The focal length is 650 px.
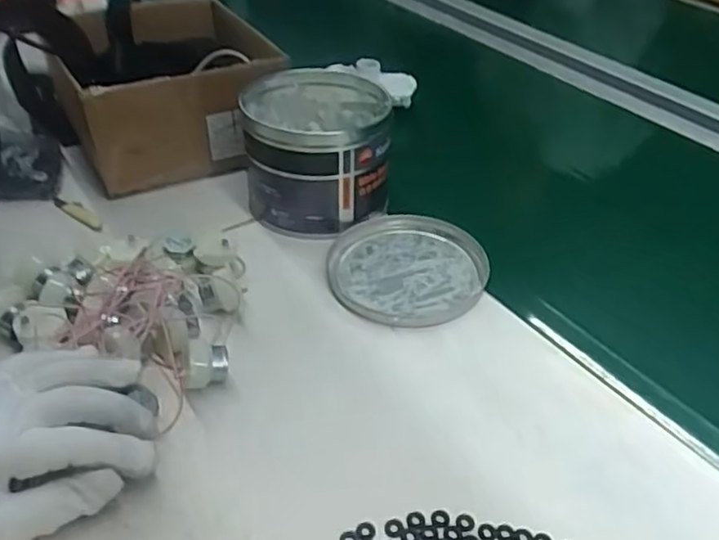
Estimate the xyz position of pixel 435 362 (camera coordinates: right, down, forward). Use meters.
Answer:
(0.053, 0.065, 0.455)

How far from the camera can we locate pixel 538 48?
925 millimetres

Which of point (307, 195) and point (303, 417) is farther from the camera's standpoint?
point (307, 195)

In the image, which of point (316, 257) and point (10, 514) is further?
point (316, 257)

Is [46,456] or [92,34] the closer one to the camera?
[46,456]

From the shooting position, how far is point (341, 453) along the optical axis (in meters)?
0.41

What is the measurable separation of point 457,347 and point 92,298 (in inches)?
9.98

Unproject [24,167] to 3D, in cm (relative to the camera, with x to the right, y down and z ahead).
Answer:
(-29.1, -8.9, 59.0)

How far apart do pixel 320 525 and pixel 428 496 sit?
0.06 meters

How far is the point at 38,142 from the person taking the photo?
24.15 inches

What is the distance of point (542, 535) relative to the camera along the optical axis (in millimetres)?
358

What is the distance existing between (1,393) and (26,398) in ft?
0.05

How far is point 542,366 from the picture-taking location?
0.45 meters

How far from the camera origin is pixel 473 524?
1.194 ft

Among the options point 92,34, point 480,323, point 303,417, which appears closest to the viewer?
point 303,417

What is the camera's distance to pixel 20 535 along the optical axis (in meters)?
0.34

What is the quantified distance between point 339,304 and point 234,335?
81mm

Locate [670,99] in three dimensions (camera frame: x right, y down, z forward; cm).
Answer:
(40.2, -22.1, 81.9)

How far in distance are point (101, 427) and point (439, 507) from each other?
7.61 inches

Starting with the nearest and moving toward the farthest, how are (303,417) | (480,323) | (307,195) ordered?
1. (303,417)
2. (480,323)
3. (307,195)

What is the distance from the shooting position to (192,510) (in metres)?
0.38

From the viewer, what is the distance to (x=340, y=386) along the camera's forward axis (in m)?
0.45

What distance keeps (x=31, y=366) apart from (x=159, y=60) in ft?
1.27
